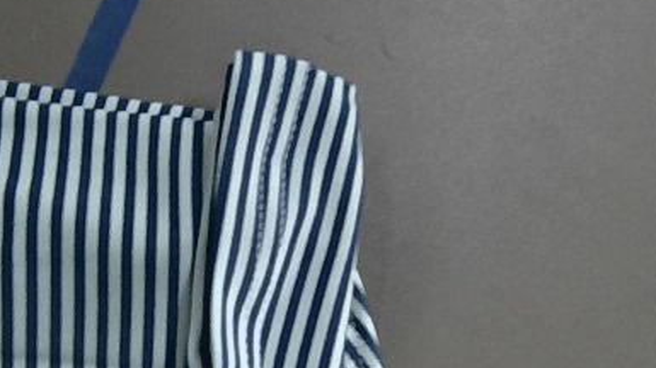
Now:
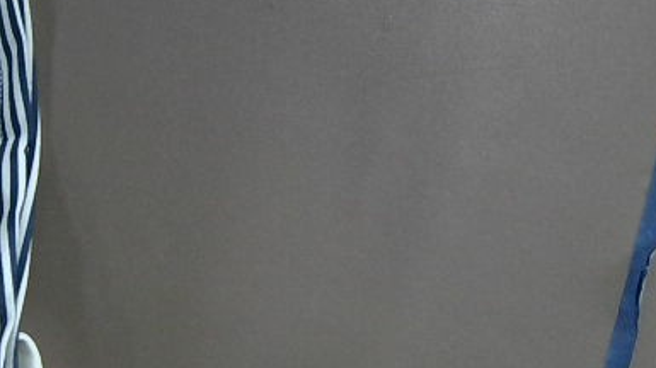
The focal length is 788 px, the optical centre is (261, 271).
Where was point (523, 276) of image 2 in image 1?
out of view
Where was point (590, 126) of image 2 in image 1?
out of view
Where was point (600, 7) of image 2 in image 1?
out of view
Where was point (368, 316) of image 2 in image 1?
out of view
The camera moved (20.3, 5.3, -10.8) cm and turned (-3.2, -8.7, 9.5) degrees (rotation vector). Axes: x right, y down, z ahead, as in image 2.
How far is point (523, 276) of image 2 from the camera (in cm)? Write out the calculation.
In image 1: out of view, so can't triangulate
Depth ≈ 32.2 cm
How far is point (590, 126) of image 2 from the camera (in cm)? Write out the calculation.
In image 1: out of view, so can't triangulate
Depth ≈ 32.4 cm
